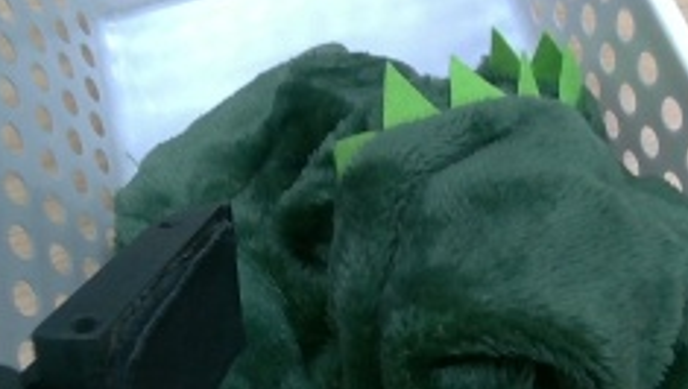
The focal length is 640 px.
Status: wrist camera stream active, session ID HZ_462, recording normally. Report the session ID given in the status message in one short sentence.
The session ID is HZ_462.
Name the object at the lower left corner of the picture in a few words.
A black gripper part
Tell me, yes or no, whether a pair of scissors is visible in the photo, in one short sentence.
No, there are no scissors visible in the photo.
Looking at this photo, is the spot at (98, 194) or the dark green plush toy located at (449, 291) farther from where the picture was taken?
spot at (98, 194)
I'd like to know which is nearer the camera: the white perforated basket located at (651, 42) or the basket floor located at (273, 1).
white perforated basket
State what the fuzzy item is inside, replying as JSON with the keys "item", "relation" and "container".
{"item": "dark green plush item", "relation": "in", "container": "white perforated basket"}
